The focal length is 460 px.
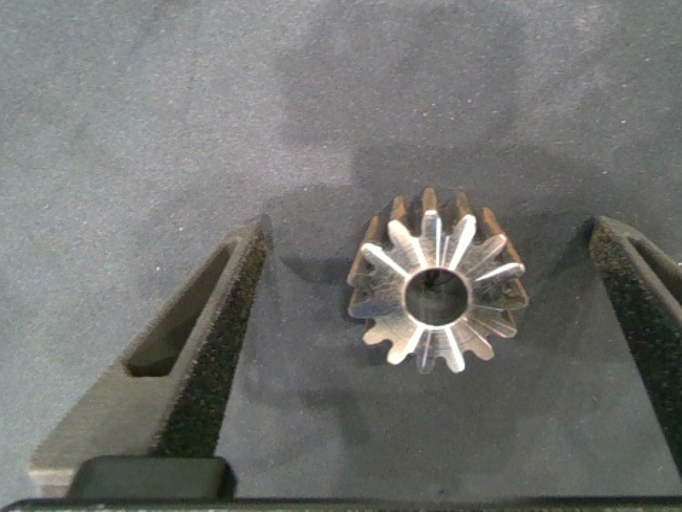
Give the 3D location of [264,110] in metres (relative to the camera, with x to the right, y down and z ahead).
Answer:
(-0.019, -0.038, 0.122)

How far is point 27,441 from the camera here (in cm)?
18.0

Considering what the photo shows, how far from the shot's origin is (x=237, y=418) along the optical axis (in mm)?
160

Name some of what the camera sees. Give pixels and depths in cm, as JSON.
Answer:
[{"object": "planetary gears", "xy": [438, 296], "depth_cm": 11.6}]

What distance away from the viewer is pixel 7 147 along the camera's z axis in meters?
0.138

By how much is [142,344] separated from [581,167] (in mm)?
108

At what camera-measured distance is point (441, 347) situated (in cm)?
11.0

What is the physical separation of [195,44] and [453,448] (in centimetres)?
14.2

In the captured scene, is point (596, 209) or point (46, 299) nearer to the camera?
point (596, 209)

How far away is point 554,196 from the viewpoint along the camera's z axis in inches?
4.58

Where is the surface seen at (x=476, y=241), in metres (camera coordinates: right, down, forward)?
(0.033, -0.004, 0.109)

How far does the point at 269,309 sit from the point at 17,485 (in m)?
0.133

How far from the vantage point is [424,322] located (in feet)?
0.370

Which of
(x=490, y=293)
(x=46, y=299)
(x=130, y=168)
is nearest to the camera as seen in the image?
(x=490, y=293)

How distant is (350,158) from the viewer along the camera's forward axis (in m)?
0.122

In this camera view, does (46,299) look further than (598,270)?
Yes

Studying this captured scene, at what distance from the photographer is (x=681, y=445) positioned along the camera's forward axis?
0.260 feet

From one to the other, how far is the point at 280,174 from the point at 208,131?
2.2 centimetres
